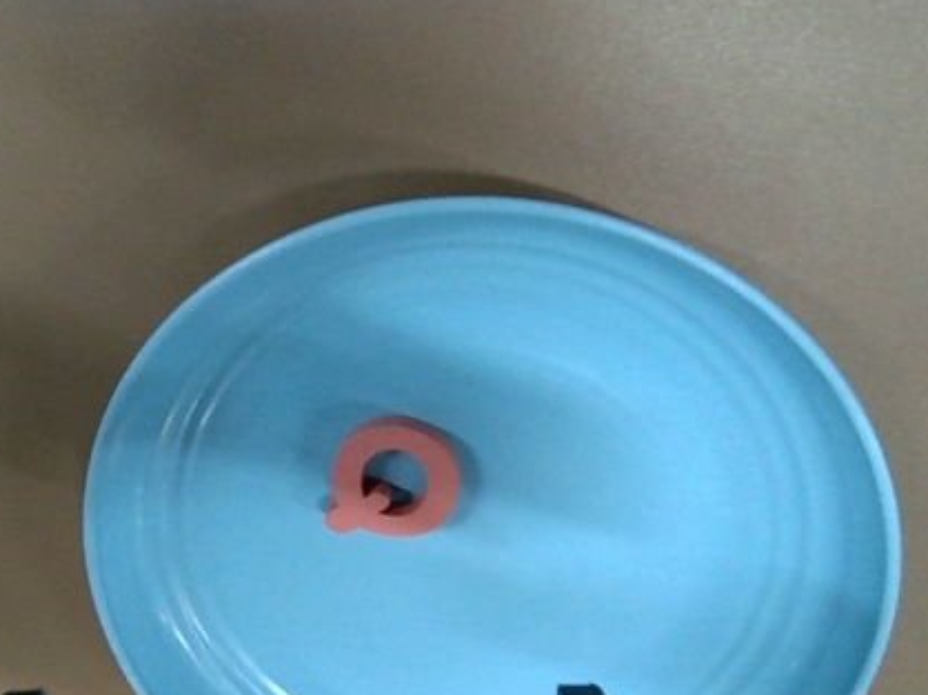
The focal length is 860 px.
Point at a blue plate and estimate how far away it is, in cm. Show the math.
Location: (671, 536)
Edges: (125, 669), (853, 397)
Apparent span = sqrt((853 - 125)**2 + (669 - 397)**2) = 777 px
Physical span ~ 19.2 cm
Depth = focal length * physical span / apparent span = 860 * 19.2 / 777 = 21.3 cm
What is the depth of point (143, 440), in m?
0.22
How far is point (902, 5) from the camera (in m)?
0.17
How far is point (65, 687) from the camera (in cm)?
27.5
